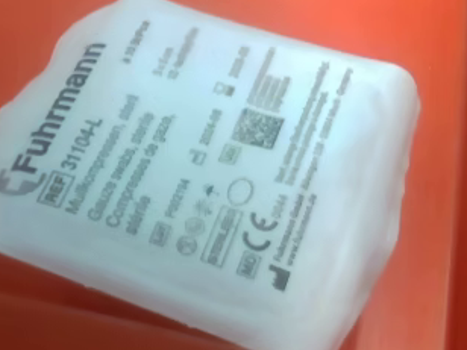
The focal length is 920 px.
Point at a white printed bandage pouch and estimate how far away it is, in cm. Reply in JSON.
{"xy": [196, 165], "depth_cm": 17.4}
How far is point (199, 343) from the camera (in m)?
0.100
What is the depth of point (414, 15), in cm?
23.6
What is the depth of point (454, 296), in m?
0.193
